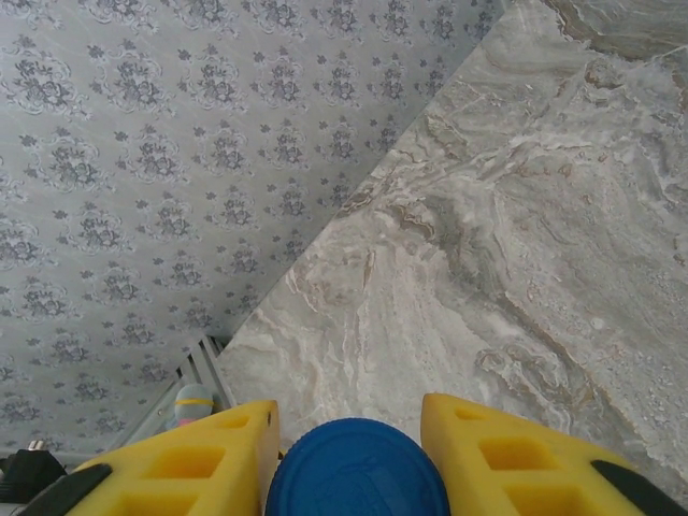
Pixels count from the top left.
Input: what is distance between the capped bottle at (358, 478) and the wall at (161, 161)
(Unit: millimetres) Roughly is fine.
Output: ~514 millimetres.
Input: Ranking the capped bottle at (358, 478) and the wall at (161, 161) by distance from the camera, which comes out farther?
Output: The wall.
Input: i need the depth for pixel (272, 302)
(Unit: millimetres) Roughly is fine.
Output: ~616 millimetres.
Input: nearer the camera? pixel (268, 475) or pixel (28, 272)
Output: Pixel (268, 475).
